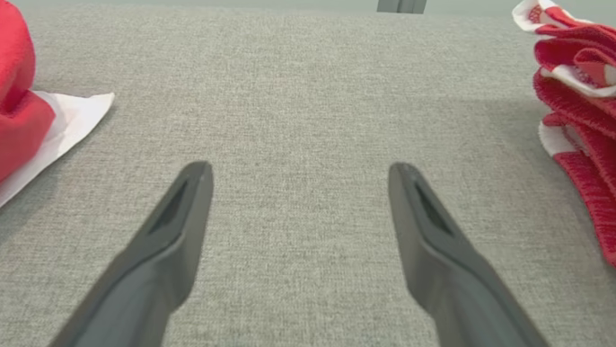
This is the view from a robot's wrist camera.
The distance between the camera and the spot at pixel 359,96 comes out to 10.2 inches.
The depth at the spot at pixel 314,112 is 9.6 inches.
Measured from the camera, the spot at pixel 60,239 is 6.9 inches away.
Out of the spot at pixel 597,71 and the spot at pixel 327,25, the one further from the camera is the spot at pixel 327,25.
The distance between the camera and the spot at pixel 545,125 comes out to 9.5 inches.
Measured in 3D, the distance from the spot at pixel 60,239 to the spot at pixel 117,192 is 1.2 inches.
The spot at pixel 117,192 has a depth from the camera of 7.6 inches.
